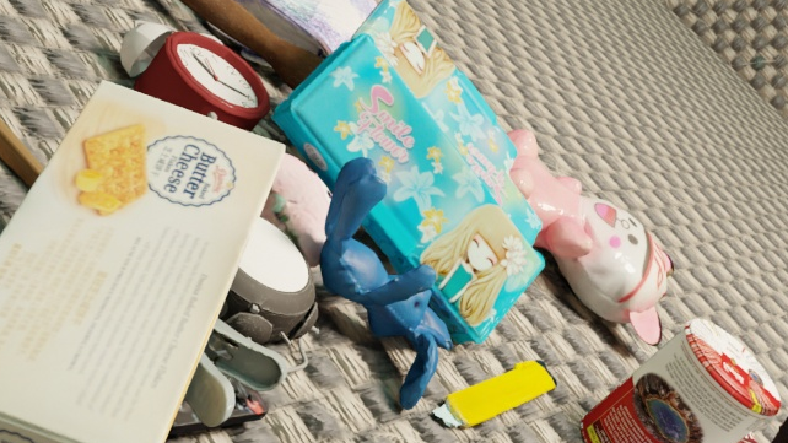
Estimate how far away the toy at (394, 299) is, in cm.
73.5
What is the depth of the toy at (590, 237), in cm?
103.3
